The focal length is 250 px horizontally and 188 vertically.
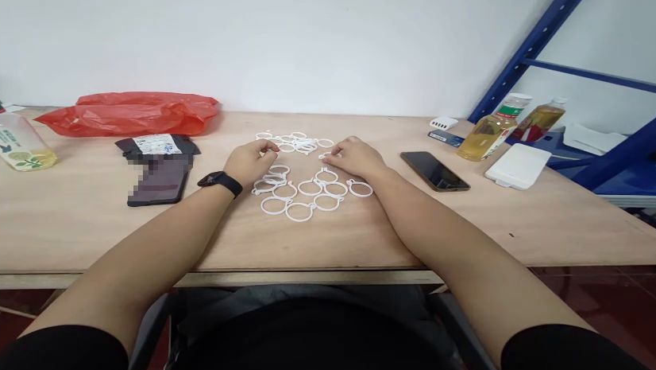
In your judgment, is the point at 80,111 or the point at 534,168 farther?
the point at 534,168

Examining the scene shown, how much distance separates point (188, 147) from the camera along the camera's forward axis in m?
0.519

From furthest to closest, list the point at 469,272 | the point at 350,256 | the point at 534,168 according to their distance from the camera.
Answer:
the point at 534,168
the point at 350,256
the point at 469,272

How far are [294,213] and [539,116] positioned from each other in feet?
2.800

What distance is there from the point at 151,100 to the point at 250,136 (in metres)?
0.317

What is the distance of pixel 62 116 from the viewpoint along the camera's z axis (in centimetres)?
46.8

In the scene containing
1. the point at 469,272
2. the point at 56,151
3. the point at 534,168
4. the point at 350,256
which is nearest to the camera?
the point at 469,272

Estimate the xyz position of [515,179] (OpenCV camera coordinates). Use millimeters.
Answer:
(375, -23, 568)

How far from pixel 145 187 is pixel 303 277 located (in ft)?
1.114

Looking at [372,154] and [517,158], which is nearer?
[372,154]

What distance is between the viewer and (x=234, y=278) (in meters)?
0.442

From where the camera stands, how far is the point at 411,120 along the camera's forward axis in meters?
0.802

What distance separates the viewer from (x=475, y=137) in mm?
642

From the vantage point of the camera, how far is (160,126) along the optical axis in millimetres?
524

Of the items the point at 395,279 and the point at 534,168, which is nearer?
the point at 395,279

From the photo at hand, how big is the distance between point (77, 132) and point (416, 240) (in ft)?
2.484

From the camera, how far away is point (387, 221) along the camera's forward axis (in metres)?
0.440

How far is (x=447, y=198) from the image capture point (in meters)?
0.512

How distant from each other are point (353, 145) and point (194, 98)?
492 millimetres

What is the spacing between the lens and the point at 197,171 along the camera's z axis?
462 mm

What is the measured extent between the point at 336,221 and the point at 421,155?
0.338 m

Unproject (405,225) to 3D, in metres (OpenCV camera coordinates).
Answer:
(0.104, 0.070, 0.379)

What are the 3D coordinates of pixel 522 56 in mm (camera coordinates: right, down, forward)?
(530, -469, 686)
